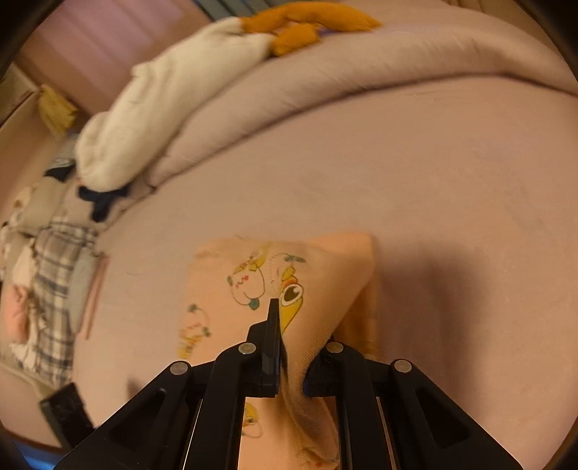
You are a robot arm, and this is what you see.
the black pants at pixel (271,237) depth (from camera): Not in view
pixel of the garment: (253,285)
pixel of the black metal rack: Not in frame
